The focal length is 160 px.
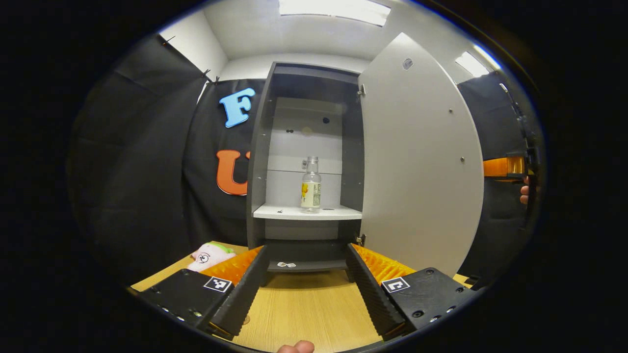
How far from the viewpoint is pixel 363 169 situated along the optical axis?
48.6cm

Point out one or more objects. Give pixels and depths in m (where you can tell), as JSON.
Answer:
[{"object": "grey cabinet", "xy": [258, 162]}, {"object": "wooden table", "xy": [304, 314]}, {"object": "pink plush toy", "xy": [211, 255], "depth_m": 0.465}, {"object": "white cabinet door", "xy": [417, 162], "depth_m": 0.260}, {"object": "clear bottle", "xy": [310, 185]}, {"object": "white shelf", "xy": [306, 212], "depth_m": 0.465}]

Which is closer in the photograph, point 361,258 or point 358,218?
point 361,258

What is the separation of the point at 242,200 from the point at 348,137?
66.7cm

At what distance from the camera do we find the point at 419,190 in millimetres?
251

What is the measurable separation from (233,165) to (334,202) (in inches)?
24.02

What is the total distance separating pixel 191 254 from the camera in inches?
20.38

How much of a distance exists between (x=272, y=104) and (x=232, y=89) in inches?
25.56

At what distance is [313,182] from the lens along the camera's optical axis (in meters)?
0.467

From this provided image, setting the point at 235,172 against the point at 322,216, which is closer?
the point at 322,216

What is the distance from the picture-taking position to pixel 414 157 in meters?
0.266

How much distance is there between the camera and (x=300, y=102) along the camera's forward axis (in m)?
0.700

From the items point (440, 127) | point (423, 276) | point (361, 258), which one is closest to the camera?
point (423, 276)

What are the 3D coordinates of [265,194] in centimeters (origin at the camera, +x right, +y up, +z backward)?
(-19.8, -8.0, -63.7)

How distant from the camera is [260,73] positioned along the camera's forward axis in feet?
3.598

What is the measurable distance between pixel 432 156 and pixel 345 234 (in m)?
0.481

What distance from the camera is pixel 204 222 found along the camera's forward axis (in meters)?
0.778

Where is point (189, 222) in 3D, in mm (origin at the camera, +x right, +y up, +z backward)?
(-802, -331, -752)
